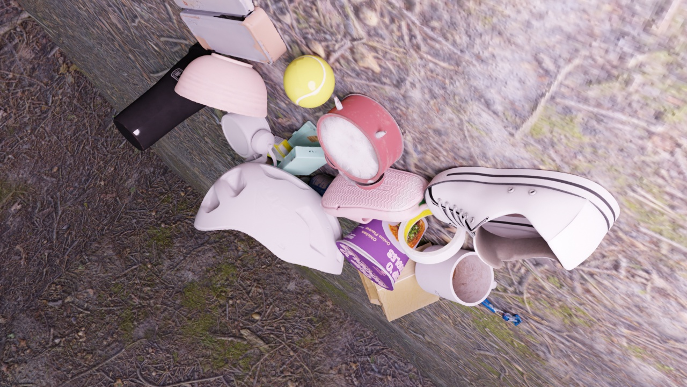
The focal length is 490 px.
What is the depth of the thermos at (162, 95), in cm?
88.4
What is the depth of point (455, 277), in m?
0.76
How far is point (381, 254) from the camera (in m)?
0.76
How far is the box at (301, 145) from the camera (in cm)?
91.3
